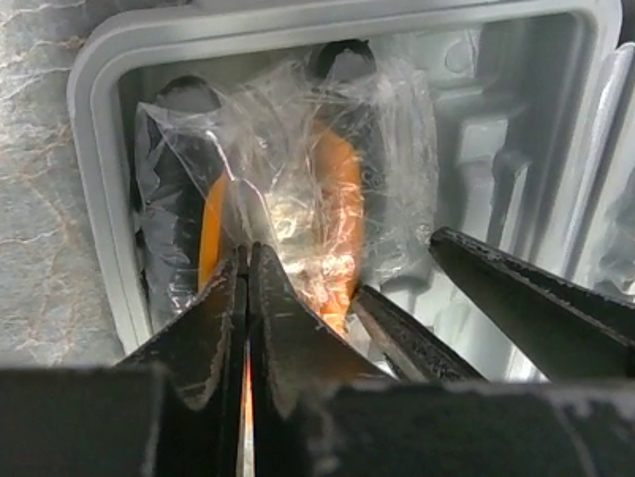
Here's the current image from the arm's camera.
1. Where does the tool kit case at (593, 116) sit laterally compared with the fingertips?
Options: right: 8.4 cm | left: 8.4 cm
right: 8.4 cm
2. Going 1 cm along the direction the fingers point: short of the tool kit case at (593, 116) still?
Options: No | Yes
Yes
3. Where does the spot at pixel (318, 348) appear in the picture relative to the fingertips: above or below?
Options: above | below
below
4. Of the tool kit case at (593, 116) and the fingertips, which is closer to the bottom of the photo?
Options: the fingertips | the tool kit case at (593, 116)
the fingertips
